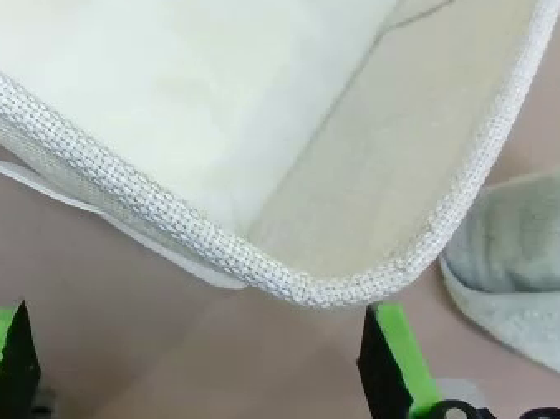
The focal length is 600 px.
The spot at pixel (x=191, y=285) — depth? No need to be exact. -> 10 in
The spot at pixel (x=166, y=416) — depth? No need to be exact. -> 10 in
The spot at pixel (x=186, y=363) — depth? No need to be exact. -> 10 in
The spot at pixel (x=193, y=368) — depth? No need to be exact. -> 10 in
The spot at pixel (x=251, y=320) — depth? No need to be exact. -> 10 in
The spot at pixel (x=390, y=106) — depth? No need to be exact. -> 8 in
